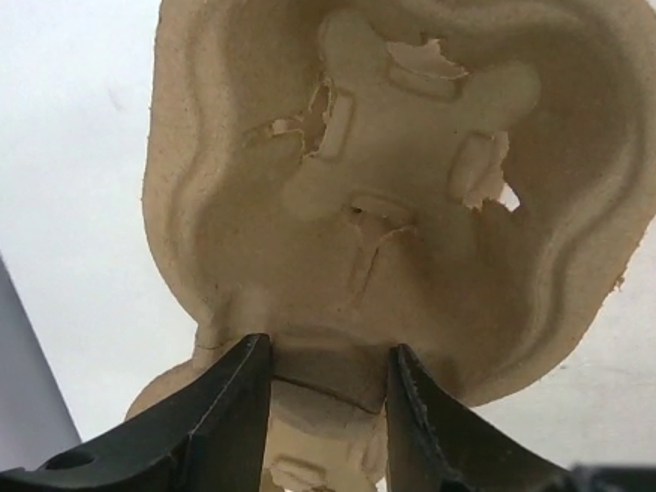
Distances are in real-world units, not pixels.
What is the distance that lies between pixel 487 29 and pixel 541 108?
31 mm

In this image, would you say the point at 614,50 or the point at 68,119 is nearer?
the point at 614,50

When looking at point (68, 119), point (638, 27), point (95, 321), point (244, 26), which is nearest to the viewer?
point (638, 27)

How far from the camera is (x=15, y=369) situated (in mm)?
369

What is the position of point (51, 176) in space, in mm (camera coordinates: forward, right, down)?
(316, -145, -36)

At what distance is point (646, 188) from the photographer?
4.41 inches

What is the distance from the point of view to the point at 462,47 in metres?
0.124

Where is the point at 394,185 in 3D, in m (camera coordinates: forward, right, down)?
(0.166, 0.019, -0.017)

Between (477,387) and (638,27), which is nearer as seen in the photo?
(638,27)

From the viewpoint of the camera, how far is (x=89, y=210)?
319mm

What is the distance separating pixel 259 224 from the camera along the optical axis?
15.9 centimetres

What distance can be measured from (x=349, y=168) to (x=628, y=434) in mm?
246

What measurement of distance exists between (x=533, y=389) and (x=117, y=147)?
252 millimetres

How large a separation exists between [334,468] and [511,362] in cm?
7.0

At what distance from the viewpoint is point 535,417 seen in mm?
314

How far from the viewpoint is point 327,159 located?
0.165 metres

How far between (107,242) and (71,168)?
0.042 metres

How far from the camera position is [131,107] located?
0.300 metres

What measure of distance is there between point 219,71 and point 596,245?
8.6 cm

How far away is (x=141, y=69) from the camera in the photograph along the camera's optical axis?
294 mm

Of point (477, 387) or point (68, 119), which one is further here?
point (68, 119)

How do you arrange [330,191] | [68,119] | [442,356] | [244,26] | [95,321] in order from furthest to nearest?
[95,321], [68,119], [330,191], [442,356], [244,26]

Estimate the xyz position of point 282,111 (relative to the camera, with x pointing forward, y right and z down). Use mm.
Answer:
(146, -11, -32)
